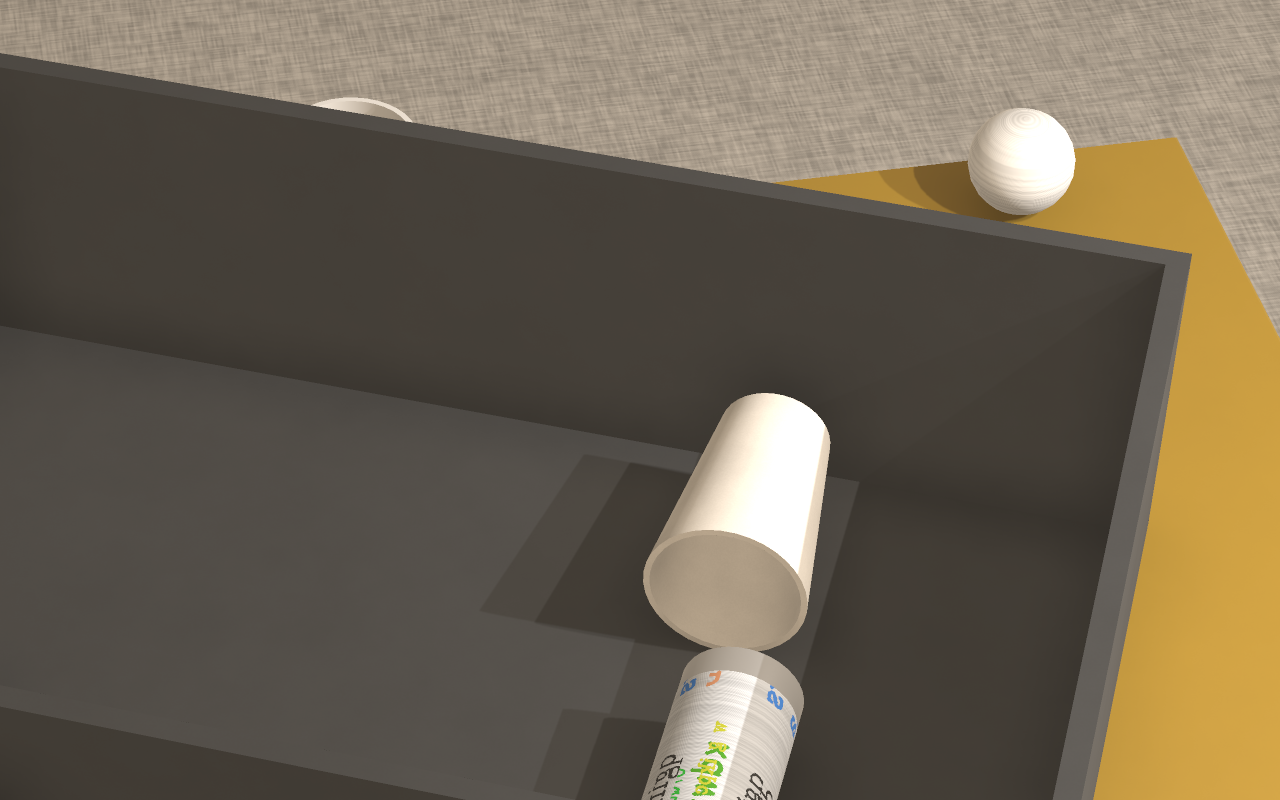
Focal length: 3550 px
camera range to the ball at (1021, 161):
186 cm.
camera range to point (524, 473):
173 cm.
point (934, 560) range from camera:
169 cm.
